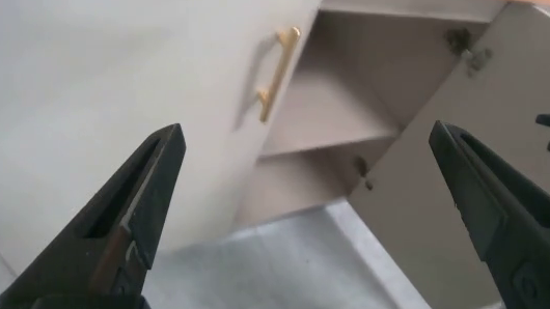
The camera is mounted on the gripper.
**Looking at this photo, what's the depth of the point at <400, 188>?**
about 83.2 cm

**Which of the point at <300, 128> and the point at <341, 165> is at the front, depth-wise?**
the point at <300, 128>

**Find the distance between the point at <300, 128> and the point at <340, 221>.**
about 52.9 cm

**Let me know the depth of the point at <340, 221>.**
about 111.8 cm

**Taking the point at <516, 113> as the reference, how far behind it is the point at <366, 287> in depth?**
about 42.8 cm

